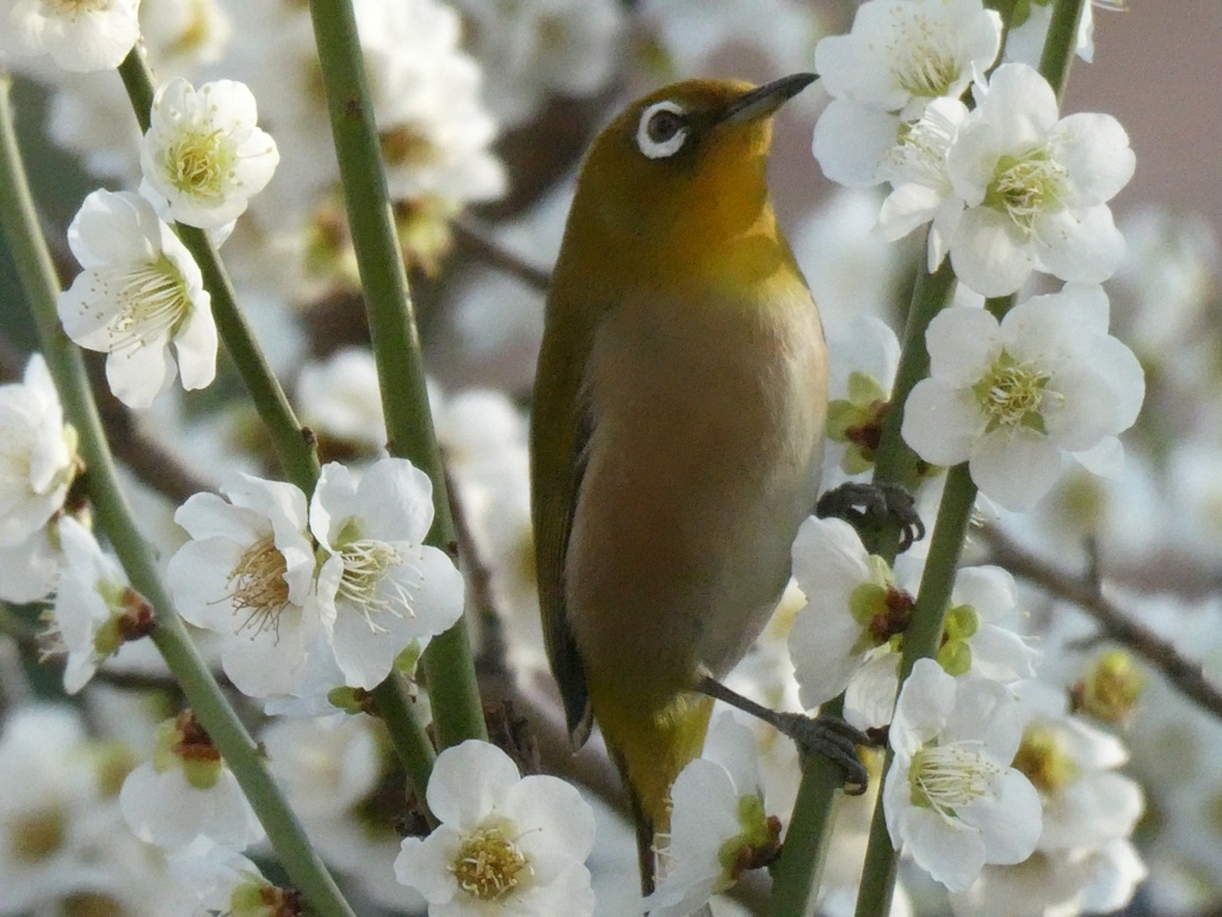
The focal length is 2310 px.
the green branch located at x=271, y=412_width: 0.4 cm.
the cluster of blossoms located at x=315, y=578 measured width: 3.6 cm.
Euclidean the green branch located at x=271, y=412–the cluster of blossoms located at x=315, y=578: 2.4 cm.
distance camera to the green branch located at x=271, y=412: 30.2 cm.
